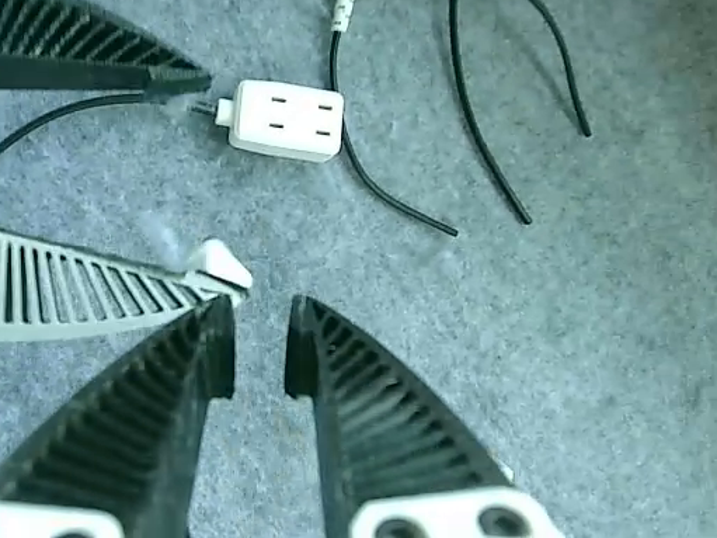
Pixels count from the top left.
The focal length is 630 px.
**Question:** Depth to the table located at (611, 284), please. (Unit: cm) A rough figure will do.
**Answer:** 35

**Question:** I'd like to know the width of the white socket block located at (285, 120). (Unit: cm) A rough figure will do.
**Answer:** 3

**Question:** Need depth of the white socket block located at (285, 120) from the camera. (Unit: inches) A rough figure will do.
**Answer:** 11

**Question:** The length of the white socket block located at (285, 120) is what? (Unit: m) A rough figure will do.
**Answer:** 0.06

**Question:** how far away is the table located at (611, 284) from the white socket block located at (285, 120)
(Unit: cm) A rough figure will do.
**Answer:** 21

